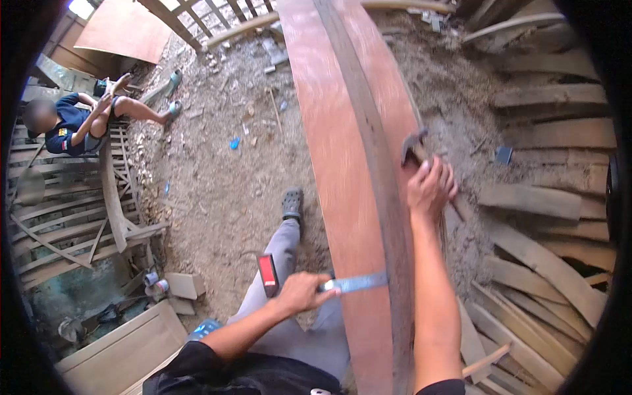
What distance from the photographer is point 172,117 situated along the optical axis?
4.279 feet

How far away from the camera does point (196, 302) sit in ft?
4.584

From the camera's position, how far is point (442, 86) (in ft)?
3.354

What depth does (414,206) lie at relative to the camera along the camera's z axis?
0.384m

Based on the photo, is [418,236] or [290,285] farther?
[290,285]

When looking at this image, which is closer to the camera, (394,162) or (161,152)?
(394,162)

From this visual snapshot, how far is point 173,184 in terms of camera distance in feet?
4.511

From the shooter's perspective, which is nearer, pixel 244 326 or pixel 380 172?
pixel 244 326

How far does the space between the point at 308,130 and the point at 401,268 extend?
1.236 feet

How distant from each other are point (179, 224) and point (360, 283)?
4.997ft

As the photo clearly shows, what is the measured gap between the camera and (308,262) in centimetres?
118.4

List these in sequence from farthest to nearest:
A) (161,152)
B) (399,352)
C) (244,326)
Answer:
1. (161,152)
2. (399,352)
3. (244,326)

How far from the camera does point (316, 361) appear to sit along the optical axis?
43.0cm

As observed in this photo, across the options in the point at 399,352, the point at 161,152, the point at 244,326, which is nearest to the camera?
the point at 244,326

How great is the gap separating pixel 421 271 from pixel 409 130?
31.2 centimetres

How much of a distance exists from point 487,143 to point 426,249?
1.319m

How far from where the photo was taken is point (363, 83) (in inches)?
16.03

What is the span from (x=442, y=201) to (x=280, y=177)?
3.117 ft

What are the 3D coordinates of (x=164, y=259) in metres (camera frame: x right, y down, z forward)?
(-1.400, 0.560, 1.453)

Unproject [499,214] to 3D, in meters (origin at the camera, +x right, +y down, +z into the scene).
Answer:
(1.303, 0.105, 0.962)

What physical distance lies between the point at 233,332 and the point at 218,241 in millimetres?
1132

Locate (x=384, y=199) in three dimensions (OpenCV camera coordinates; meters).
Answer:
(0.152, -0.002, 0.416)

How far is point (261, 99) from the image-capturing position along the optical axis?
1156 mm
